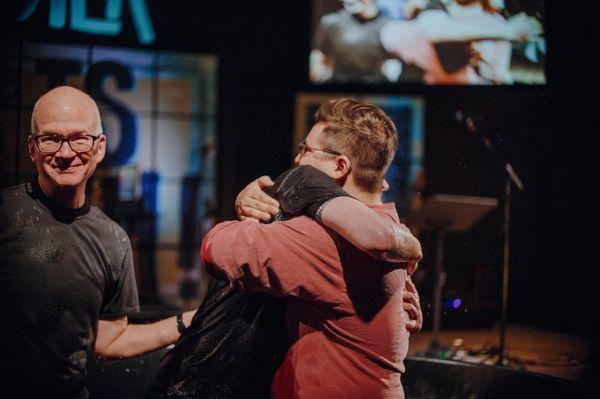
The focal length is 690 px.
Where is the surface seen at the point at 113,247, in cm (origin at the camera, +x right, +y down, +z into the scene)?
(-54, 14, 200)

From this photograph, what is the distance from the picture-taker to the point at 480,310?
6.11m

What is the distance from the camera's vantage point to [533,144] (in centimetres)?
621

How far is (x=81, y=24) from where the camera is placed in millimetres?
5793

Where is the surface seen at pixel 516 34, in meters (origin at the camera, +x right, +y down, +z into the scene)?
(1.94, -1.48, 6.16)

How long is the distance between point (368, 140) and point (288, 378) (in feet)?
2.09

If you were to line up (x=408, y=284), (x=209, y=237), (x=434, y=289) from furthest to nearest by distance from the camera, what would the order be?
(x=434, y=289)
(x=408, y=284)
(x=209, y=237)

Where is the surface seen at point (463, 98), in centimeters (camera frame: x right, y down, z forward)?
(154, -95, 646)

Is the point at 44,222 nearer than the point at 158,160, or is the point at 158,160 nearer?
the point at 44,222

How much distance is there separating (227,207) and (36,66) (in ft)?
10.4

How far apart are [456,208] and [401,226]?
3441 millimetres

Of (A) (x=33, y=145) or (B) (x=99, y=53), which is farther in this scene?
(B) (x=99, y=53)

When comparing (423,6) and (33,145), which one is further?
(423,6)

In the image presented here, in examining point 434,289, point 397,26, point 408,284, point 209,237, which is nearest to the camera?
point 209,237

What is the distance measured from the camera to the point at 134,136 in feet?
21.7

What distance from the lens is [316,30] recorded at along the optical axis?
661 centimetres

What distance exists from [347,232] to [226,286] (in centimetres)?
38

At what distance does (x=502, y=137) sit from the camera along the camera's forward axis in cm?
606

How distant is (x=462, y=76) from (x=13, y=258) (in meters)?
5.36

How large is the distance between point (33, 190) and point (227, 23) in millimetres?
4790

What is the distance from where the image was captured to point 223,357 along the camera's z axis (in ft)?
5.65

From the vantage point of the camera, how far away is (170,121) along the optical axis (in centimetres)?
801

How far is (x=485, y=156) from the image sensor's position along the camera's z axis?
6.08 m
